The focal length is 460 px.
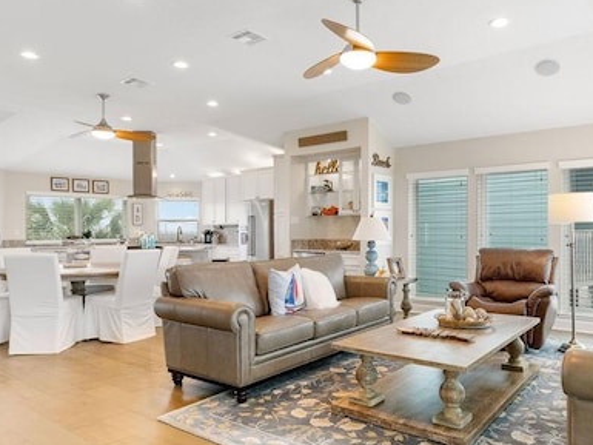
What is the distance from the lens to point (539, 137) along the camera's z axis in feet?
18.8

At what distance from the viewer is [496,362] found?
143 inches

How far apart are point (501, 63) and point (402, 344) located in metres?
3.41

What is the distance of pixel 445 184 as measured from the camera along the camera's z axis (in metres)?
6.67

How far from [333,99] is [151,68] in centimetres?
220

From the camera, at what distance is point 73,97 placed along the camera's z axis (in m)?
6.47

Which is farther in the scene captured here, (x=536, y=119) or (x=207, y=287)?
(x=536, y=119)

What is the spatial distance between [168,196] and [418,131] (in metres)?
6.89

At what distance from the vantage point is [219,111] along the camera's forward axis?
703cm

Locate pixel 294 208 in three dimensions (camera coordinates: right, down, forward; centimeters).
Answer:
(0, -20, 743)

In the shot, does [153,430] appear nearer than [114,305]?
Yes

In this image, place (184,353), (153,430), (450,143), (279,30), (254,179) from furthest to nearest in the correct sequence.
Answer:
(254,179) > (450,143) > (279,30) > (184,353) > (153,430)

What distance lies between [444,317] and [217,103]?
15.1 ft

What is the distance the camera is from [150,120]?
7733 mm

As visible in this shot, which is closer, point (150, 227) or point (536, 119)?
point (536, 119)

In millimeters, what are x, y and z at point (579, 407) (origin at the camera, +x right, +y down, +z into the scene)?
(1144, 744, 1702)

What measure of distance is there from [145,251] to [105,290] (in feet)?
3.62

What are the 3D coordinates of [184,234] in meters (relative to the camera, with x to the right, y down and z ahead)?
(-2.65, 0.34, 11.46)

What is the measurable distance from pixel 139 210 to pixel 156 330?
5.95 metres

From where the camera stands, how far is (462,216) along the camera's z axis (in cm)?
646

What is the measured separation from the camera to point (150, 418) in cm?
301

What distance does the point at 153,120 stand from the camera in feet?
25.4

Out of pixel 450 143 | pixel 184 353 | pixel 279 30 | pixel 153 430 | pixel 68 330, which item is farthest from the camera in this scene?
pixel 450 143
